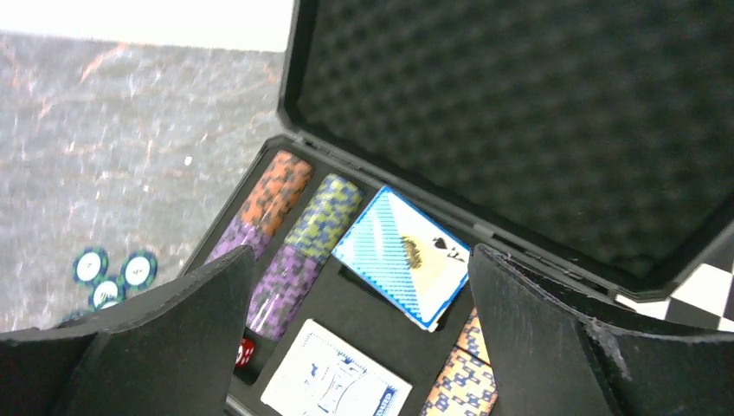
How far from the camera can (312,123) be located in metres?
0.344

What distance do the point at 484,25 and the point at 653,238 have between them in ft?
0.613

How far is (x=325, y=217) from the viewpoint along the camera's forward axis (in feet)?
0.972

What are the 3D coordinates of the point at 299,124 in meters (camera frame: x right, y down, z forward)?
(-0.060, -0.077, 0.338)

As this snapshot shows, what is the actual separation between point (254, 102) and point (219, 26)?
0.389ft

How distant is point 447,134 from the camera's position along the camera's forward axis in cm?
29.3

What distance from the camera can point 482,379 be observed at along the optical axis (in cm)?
24.5

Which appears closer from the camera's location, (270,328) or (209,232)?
(270,328)

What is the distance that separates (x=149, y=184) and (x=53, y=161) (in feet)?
0.452

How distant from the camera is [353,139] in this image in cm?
33.2

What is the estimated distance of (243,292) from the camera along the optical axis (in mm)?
133

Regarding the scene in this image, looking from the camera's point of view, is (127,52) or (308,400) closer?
(308,400)

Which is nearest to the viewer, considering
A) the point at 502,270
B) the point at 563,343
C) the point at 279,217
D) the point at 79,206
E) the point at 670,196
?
the point at 563,343

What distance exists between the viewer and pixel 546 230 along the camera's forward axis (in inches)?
11.19

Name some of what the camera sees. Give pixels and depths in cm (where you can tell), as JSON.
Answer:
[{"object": "flat blue deck", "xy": [333, 381], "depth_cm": 26.8}, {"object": "red die", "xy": [245, 351]}]

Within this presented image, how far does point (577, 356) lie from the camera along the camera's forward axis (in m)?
0.072

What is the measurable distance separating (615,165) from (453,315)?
15.1 cm

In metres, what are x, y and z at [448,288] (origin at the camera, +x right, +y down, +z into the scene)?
(0.061, 0.057, 0.272)
